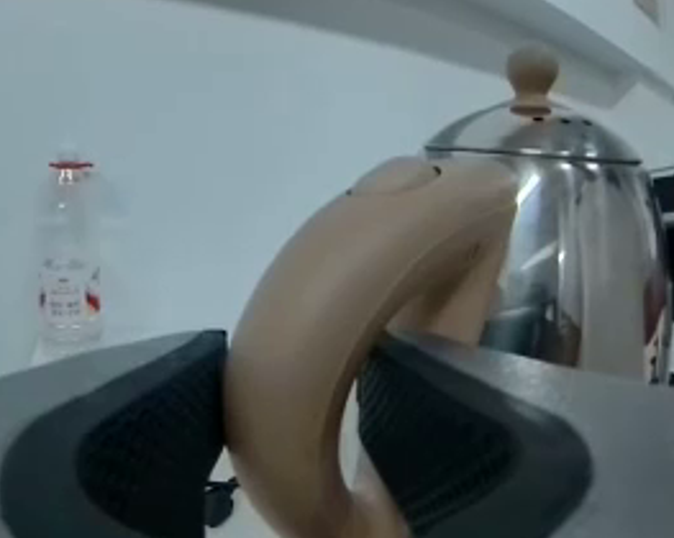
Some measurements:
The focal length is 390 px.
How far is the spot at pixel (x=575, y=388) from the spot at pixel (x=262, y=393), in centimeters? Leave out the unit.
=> 7.6
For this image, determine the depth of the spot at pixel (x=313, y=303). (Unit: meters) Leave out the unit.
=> 0.103
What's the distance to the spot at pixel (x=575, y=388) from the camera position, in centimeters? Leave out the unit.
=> 8.3
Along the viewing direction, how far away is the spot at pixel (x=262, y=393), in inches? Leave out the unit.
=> 4.2
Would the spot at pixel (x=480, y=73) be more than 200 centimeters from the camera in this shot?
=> No
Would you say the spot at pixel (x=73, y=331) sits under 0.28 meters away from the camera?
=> No
